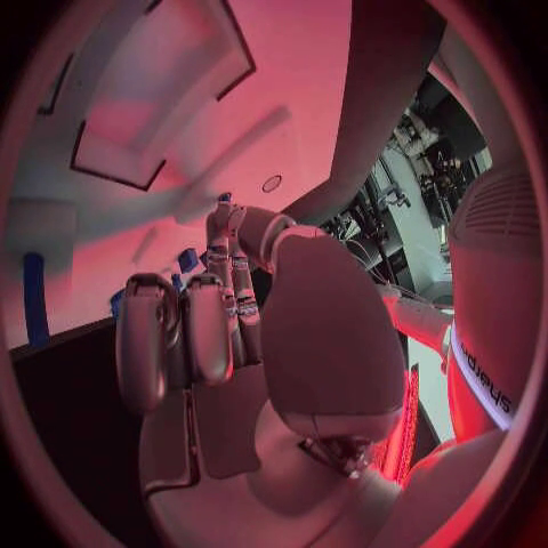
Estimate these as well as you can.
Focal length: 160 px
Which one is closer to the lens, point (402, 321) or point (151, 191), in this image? point (151, 191)
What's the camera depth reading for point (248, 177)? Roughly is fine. 12 centimetres
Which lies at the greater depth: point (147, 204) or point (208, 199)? point (208, 199)
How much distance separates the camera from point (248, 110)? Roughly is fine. 7 centimetres
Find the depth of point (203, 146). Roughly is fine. 7 centimetres
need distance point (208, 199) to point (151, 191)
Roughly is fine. 5 centimetres
